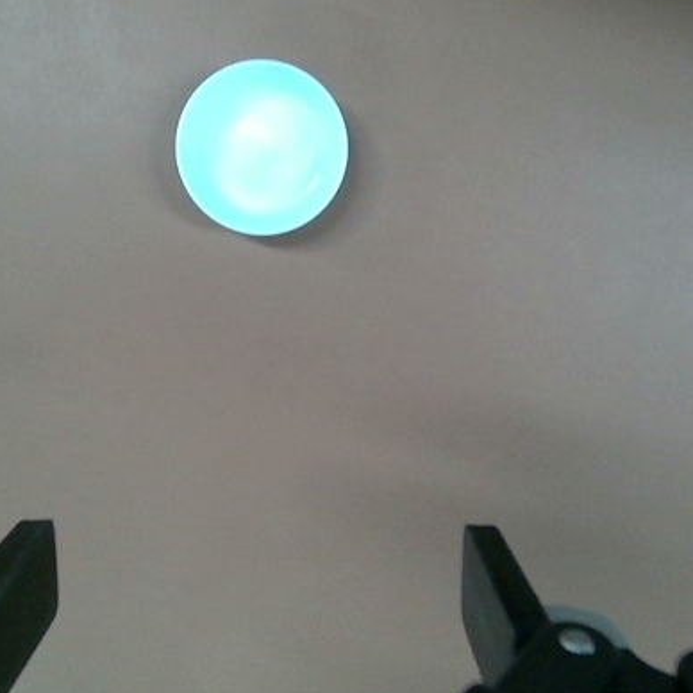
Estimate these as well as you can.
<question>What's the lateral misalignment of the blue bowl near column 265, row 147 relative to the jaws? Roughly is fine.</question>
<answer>Estimate: 2 cm to the left.</answer>
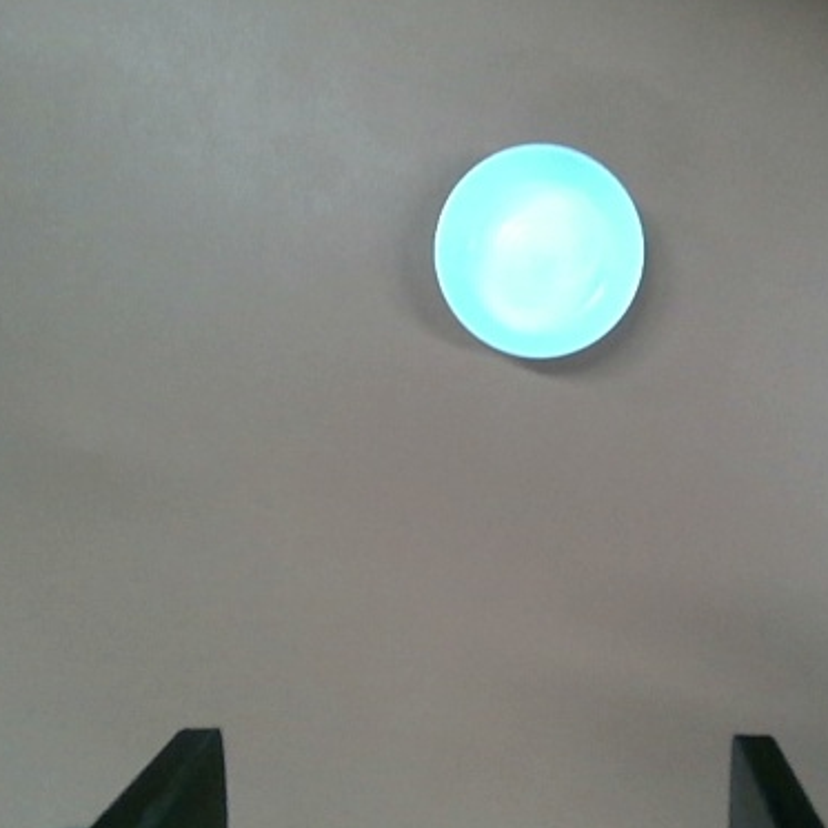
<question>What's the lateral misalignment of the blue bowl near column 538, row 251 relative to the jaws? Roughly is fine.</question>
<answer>Estimate: 1 cm to the right.</answer>
